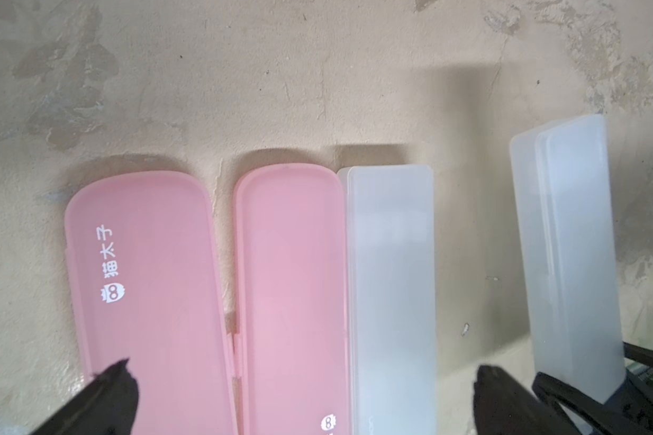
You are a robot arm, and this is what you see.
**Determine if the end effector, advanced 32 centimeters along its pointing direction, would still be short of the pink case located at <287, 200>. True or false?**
False.

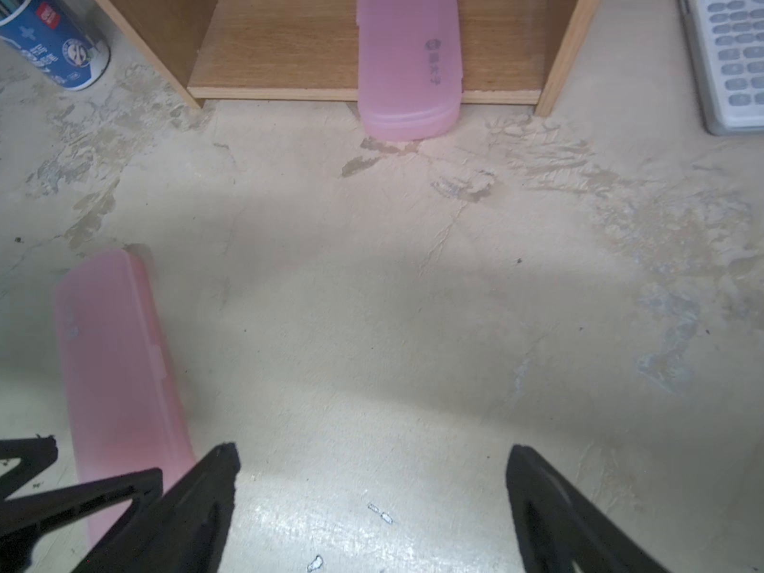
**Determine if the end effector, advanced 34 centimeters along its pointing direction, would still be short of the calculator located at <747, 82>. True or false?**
False.

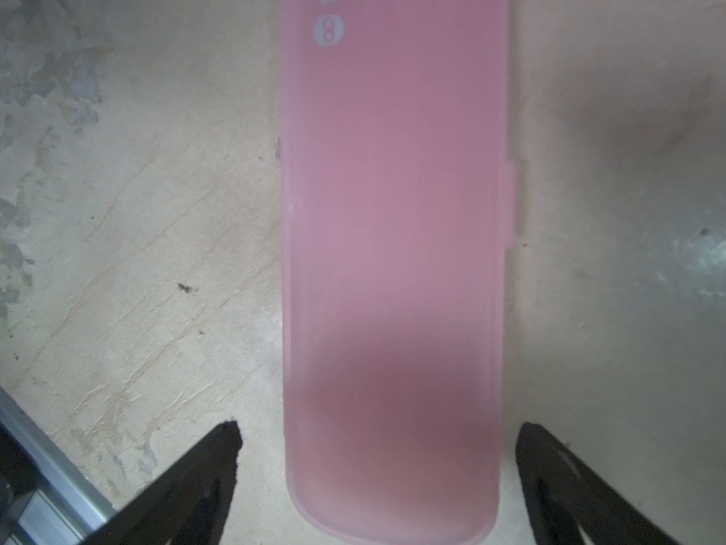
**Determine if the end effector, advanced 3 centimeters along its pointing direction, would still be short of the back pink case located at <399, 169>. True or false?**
True.

